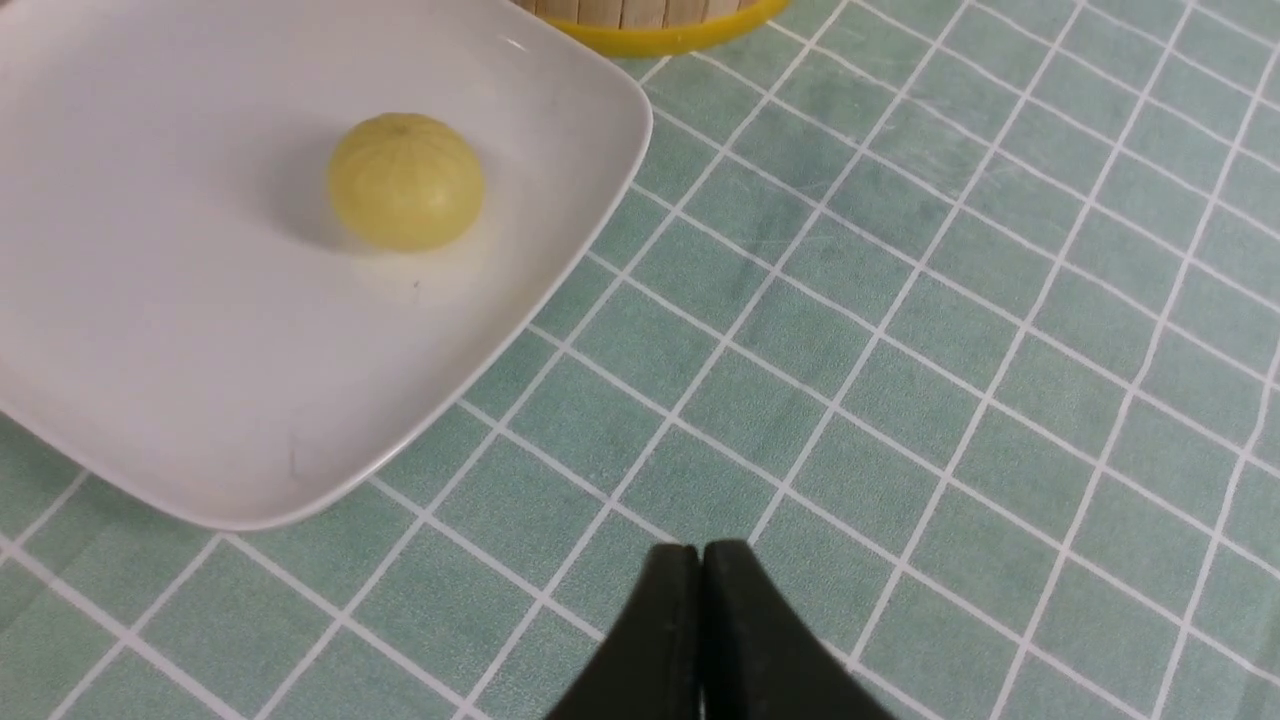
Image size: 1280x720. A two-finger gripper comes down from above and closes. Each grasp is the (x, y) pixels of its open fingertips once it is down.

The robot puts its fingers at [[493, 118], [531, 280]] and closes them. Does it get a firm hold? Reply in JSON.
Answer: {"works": false, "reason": "slips"}

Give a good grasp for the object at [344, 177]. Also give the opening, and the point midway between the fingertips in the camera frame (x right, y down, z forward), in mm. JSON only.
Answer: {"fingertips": [[307, 224], [513, 186]], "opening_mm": 76, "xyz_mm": [-92, -64, 339]}

